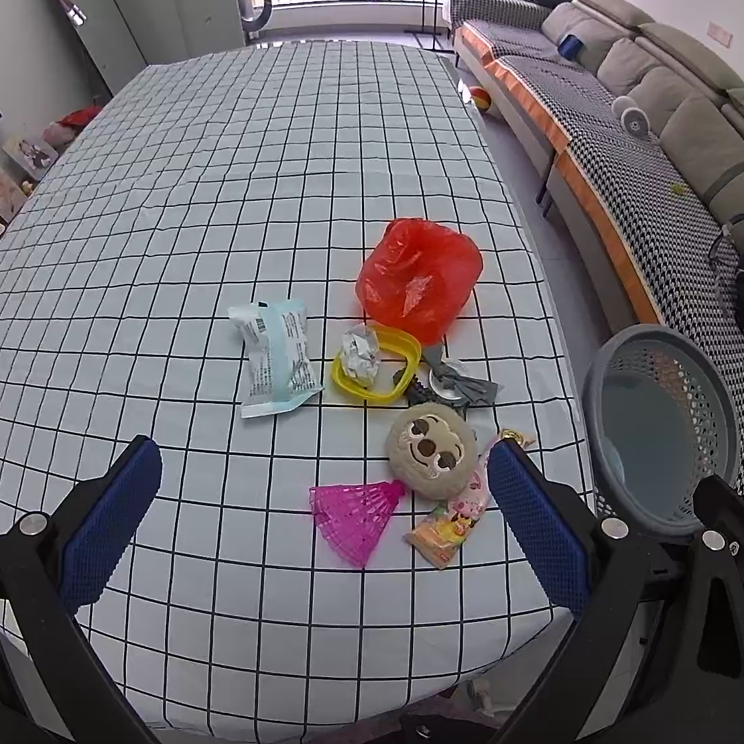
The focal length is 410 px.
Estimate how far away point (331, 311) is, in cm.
40.7
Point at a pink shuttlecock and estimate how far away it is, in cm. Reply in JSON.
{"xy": [359, 512], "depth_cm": 26.7}
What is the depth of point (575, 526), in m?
0.07
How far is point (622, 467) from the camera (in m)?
0.54
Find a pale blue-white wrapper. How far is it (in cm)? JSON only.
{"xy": [276, 357], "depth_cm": 34.1}
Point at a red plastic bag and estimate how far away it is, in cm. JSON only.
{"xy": [418, 277], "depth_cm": 34.9}
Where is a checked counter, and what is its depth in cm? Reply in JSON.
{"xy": [193, 214], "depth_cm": 50.8}
